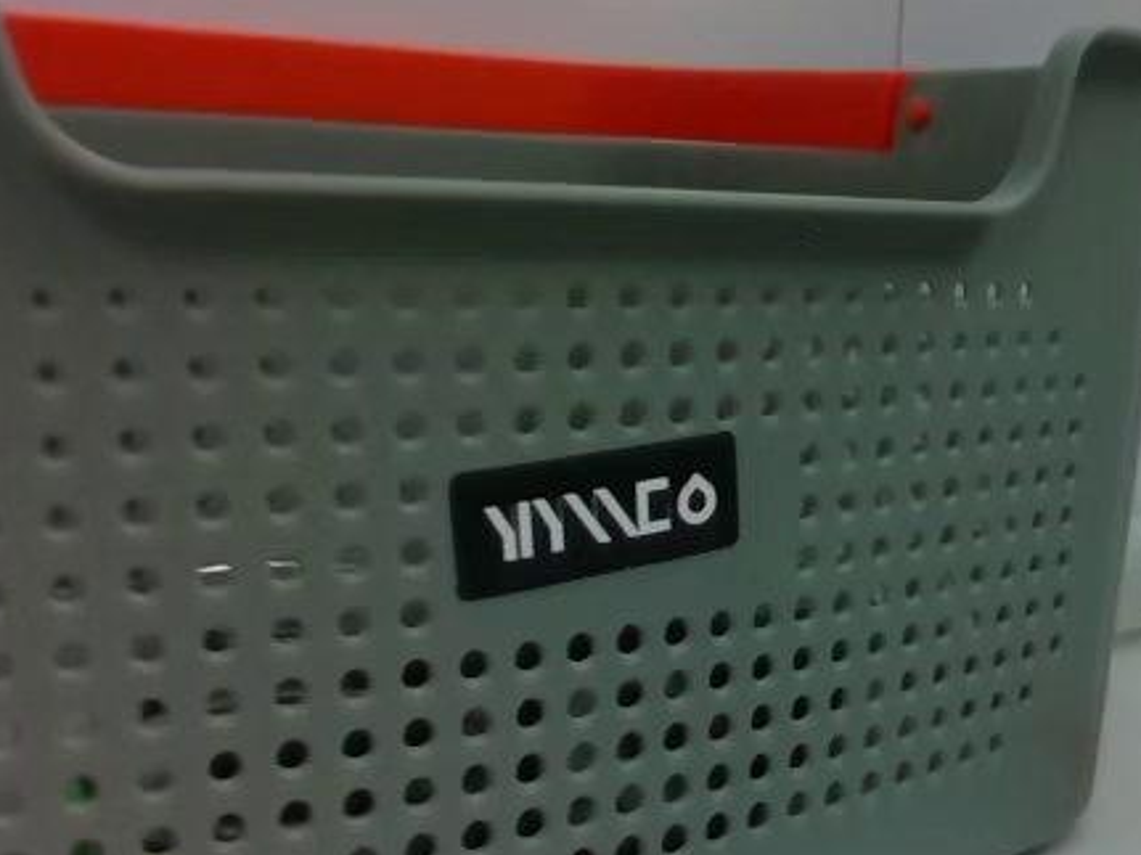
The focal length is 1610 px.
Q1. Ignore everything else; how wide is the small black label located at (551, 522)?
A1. 0.021 m

